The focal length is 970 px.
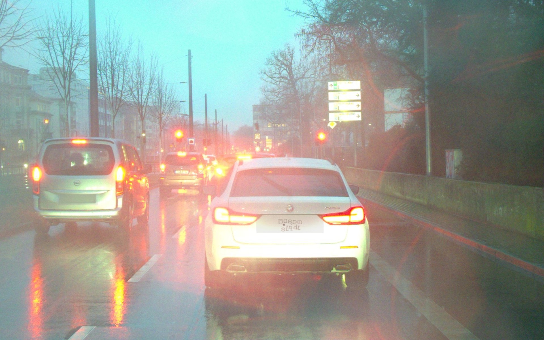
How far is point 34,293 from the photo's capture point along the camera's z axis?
1726 cm

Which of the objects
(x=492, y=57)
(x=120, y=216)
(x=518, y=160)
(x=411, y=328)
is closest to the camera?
(x=411, y=328)

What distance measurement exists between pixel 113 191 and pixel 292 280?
26.6 ft

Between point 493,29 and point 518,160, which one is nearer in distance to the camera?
point 518,160

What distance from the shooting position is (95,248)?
17263 millimetres

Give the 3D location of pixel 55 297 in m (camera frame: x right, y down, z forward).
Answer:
(-3.83, 2.31, 17.27)

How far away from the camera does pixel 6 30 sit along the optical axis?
69.8 feet

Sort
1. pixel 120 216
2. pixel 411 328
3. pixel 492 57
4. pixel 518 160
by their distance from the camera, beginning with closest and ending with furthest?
pixel 411 328 → pixel 120 216 → pixel 518 160 → pixel 492 57

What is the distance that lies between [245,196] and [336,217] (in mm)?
959

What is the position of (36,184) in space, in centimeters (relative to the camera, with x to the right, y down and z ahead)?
(-415, 31, 1722)

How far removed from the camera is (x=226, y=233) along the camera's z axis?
9.98 meters

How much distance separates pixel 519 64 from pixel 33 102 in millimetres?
12347

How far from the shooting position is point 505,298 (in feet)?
76.2

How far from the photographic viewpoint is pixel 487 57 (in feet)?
77.6

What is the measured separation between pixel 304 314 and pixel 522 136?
455 inches

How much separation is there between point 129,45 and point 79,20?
1002cm

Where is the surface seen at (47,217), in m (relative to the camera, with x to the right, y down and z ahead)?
(-3.96, 0.90, 17.25)

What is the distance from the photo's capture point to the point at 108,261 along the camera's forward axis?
17.3 meters

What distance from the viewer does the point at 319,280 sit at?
9945mm

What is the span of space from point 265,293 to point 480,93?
1520cm

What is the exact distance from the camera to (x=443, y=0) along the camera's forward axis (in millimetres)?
26252

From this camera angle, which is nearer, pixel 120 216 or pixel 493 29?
pixel 120 216

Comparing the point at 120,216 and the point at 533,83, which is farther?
the point at 533,83
